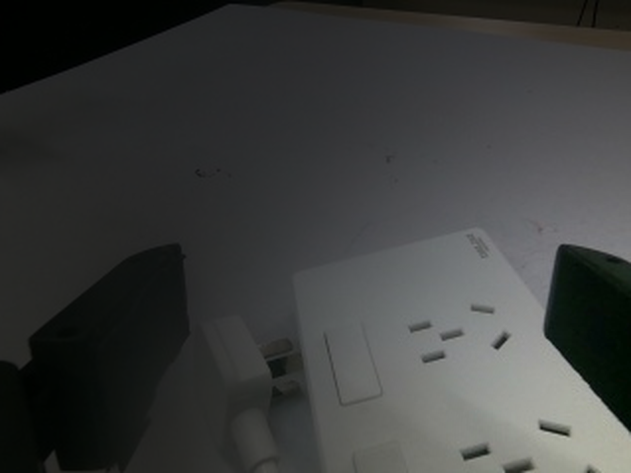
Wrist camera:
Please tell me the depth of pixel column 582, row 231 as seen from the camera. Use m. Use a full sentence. The z-distance from the camera to pixel column 582, row 231 is 0.202m.
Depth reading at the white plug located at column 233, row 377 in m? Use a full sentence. The white plug located at column 233, row 377 lies at roughly 0.135m from the camera.
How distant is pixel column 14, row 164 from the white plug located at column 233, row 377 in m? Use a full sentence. The vector from the white plug located at column 233, row 377 to pixel column 14, row 164 has a length of 0.327m.
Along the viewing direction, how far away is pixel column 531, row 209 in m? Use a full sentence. Pixel column 531, row 209 has a depth from the camera of 0.219m.
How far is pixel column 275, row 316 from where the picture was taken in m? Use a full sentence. From the viewpoint of this photo, pixel column 275, row 316 is 0.195m away.
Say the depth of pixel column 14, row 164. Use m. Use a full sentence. Pixel column 14, row 164 sits 0.354m from the camera.
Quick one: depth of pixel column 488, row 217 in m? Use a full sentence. Looking through the camera, pixel column 488, row 217 is about 0.220m away.
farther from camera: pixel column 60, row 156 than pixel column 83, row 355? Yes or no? Yes.
